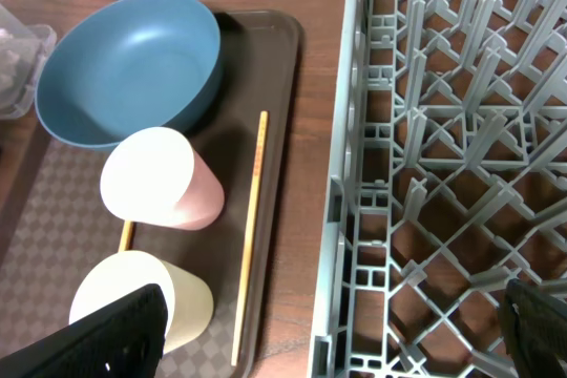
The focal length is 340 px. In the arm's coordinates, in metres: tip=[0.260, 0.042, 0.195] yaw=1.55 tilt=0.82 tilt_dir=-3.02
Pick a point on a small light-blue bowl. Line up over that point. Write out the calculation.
Small light-blue bowl: at (130, 80)
Going straight down, the gripper lands at: (364, 318)
Error right in the image ≈ -0.264 m
Error up in the image ≈ 0.262 m
Image right, in the arm's axes = (cos(yaw), sin(yaw)) = (cos(1.55), sin(1.55)) = (0.021, 1.000)
Image up, in the arm's axes = (-sin(yaw), cos(yaw)) = (-1.000, 0.021)
Move = error right * image right + error up * image up = -0.264 * (0.021, 1.000) + 0.262 * (-1.000, 0.021) = (-0.268, -0.258) m
Goal = tip + move = (0.260, 0.042) + (-0.268, -0.258) = (-0.008, -0.216) m
Distance to move = sqrt((-0.268)^2 + (-0.258)^2) = 0.372 m
Already lined up (within 0.02 m)? 0.372 >= 0.02, so no
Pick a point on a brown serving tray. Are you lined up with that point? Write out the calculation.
Brown serving tray: at (64, 235)
Going straight down, the gripper lands at: (364, 318)
Error right in the image ≈ -0.304 m
Error up in the image ≈ 0.078 m
Image right, in the arm's axes = (cos(yaw), sin(yaw)) = (cos(1.55), sin(1.55)) = (0.021, 1.000)
Image up, in the arm's axes = (-sin(yaw), cos(yaw)) = (-1.000, 0.021)
Move = error right * image right + error up * image up = -0.304 * (0.021, 1.000) + 0.078 * (-1.000, 0.021) = (-0.084, -0.302) m
Goal = tip + move = (0.260, 0.042) + (-0.084, -0.302) = (0.176, -0.260) m
Distance to move = sqrt((-0.084)^2 + (-0.302)^2) = 0.313 m
Lined up (within 0.02 m)? 0.313 >= 0.02, so no
